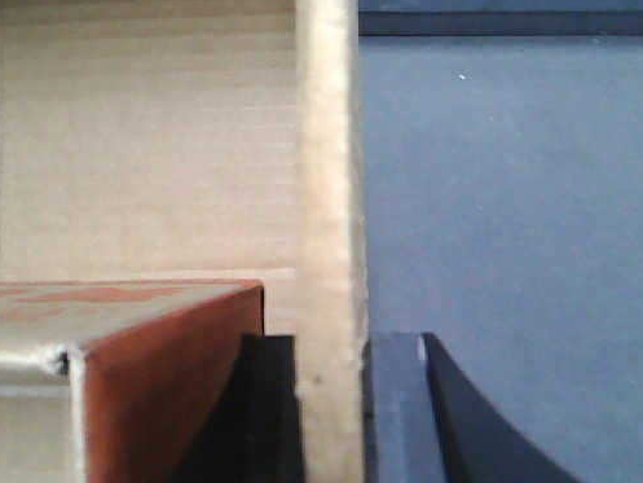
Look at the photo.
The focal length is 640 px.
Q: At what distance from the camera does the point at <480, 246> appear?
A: 61.1 cm
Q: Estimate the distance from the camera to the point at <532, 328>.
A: 56.3 cm
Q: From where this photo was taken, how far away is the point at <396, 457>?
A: 8.2 cm
